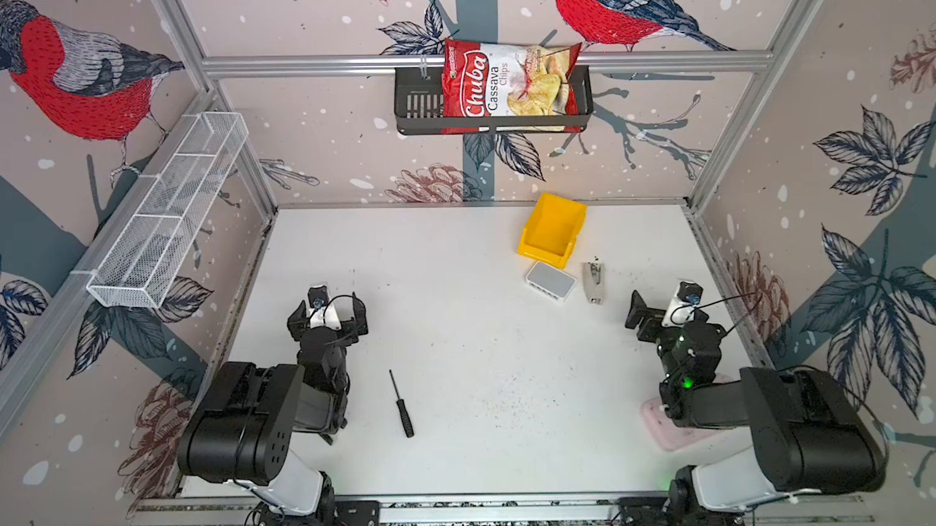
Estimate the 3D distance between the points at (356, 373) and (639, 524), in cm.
57.8
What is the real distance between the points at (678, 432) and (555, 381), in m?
0.234
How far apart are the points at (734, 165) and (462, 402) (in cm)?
88.9
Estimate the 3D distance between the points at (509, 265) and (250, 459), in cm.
76.1
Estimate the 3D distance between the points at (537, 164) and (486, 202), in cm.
17.8
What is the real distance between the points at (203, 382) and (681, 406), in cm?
93.9
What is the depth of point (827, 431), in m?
0.465
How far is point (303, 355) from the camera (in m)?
0.693
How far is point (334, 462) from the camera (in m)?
0.822
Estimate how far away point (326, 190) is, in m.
1.233
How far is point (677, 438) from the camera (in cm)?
81.6
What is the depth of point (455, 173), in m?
1.208
